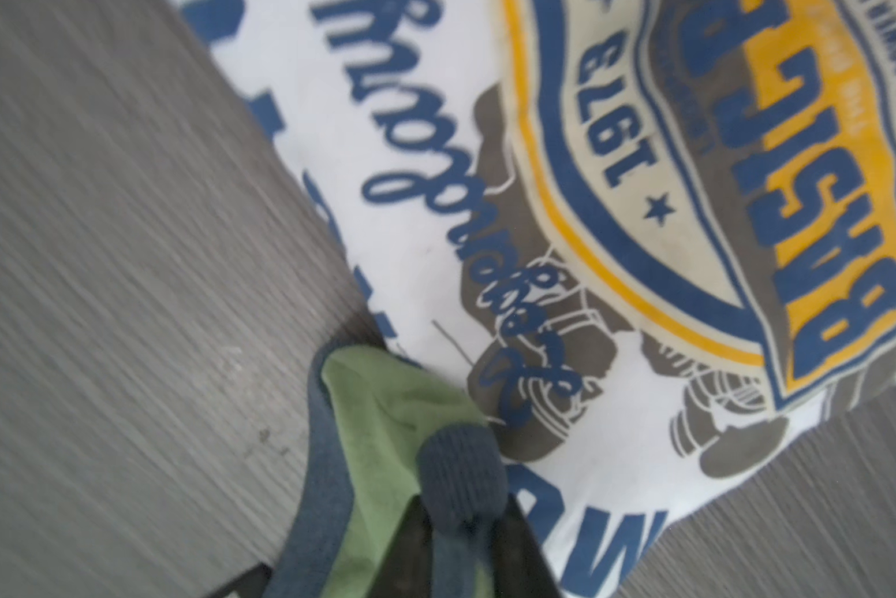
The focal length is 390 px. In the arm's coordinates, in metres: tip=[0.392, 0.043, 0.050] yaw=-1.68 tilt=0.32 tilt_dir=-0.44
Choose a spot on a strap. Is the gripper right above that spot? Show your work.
Strap: pixel (462, 464)
Going straight down, the gripper lands at: (448, 527)
Error right in the picture: about 0.002 m
Error up in the picture: about 0.021 m
Picture right, in the arm's axes = (cos(yaw), sin(yaw)) = (cos(-1.68), sin(-1.68)) = (-0.109, -0.994)
Picture up, in the arm's axes = (-sin(yaw), cos(yaw)) = (0.994, -0.109)
Move = error right * picture right + error up * picture up = 0.002 * (-0.109, -0.994) + 0.021 * (0.994, -0.109) = (0.021, -0.004) m
New position = tip + move = (0.392, 0.043) + (0.021, -0.004) = (0.413, 0.039) m
Length of the move = sqrt(0.021^2 + (-0.004)^2) = 0.021 m
Lined up (within 0.02 m)? 0.021 >= 0.02, so no
